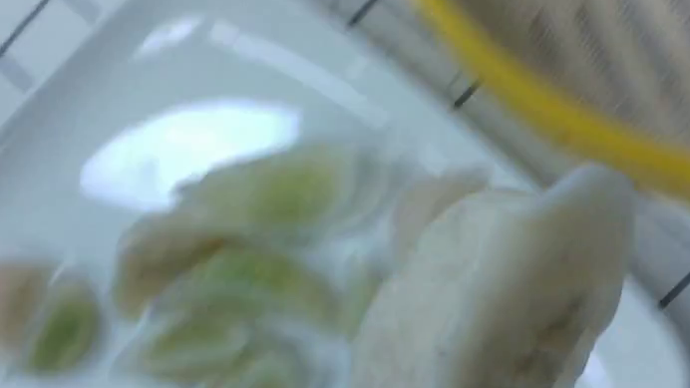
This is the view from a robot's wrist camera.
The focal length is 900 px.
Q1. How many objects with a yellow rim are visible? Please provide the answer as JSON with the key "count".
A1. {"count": 1}

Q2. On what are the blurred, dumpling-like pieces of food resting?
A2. On a glossy white plate or tray.

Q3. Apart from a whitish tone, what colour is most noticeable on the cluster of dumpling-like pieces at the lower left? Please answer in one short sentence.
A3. The pieces are noticeably green.

Q4. I need to know which is nearer the camera, the spot at (x=247, y=128) or the whitish dumpling at (x=477, y=355).
A4. Should be the whitish dumpling at (x=477, y=355).

Q5. How far from the camera would you say the spot at (x=383, y=382) is, in mm?
A5. Somewhere near 119 mm.

Q6. Let me know the depth of the spot at (x=134, y=236). Report lengths in mm.
A6. About 309 mm from the camera.

Q7. Estimate the distance that separates the whitish dumpling at (x=477, y=355) and the spot at (x=244, y=91). Report lengths in mm.
A7. Around 209 mm.

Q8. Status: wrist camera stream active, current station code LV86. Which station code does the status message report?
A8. The status message reports station code LV86.

